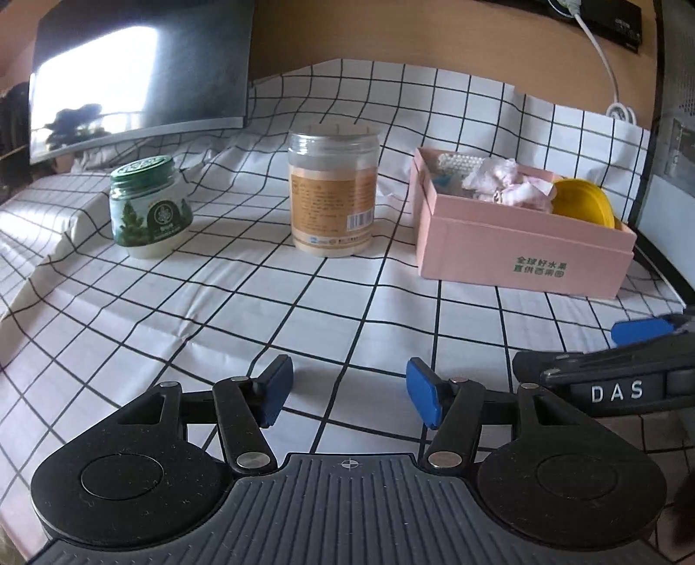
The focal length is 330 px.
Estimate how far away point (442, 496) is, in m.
0.049
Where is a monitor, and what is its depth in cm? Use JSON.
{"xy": [139, 74], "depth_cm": 33.7}
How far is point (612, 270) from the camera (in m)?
0.209
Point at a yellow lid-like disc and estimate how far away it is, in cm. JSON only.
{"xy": [583, 208], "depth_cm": 23.5}
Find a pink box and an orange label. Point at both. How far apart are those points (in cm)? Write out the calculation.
Pink box: at (520, 250), depth ≈ 21.3 cm
Orange label: at (333, 197), depth ≈ 23.2 cm
Difference across the image ≈ 14.1 cm
Depth difference = 23.2 − 21.3 = 1.9 cm
Distance = √(difference across the image² + depth difference²) = √(14.1² + 1.9²) = 14.2 cm
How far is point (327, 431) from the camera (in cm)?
13.6
